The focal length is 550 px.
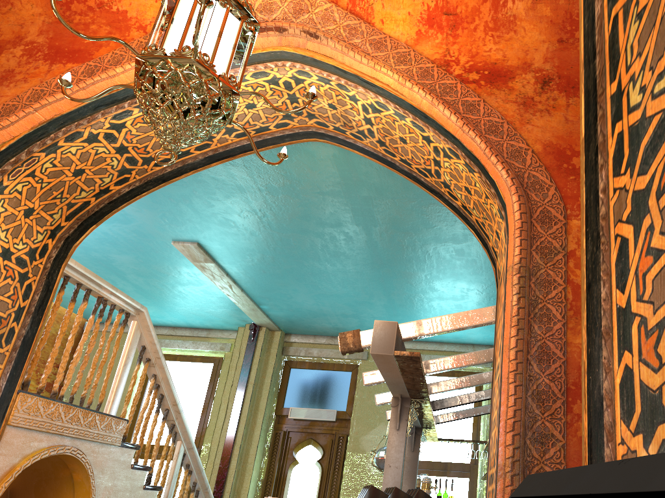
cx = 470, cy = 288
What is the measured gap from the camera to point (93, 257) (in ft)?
26.5

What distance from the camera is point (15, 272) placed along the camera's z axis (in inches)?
160

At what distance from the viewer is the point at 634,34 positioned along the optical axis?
0.85 m

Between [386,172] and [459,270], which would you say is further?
[459,270]

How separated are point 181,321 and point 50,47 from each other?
7.69m

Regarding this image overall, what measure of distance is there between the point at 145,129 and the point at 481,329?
22.6ft

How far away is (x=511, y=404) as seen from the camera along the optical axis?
2982 millimetres

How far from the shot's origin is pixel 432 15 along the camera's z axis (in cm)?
397

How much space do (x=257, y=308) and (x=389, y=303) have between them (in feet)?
8.08

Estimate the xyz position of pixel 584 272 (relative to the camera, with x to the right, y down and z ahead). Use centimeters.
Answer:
(23, -3, 110)

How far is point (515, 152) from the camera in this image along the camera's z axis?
12.1 feet

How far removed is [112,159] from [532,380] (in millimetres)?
3743

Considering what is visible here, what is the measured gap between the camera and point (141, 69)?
2.54 metres

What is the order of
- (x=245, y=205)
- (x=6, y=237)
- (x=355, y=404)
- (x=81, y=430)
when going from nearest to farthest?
(x=6, y=237) < (x=81, y=430) < (x=245, y=205) < (x=355, y=404)

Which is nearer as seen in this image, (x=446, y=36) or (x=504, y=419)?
(x=504, y=419)

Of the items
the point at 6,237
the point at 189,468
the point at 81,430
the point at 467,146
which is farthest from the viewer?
the point at 189,468

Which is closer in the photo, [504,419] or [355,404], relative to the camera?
[504,419]

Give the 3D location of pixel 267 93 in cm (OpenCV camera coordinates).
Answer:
(-162, -157, 444)

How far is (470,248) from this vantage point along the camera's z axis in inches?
280

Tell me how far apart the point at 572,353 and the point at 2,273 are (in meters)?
4.05

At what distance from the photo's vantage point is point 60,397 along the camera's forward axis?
4785mm

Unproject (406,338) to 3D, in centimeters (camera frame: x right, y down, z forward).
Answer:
(-47, 40, 448)

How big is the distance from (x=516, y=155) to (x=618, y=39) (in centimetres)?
274
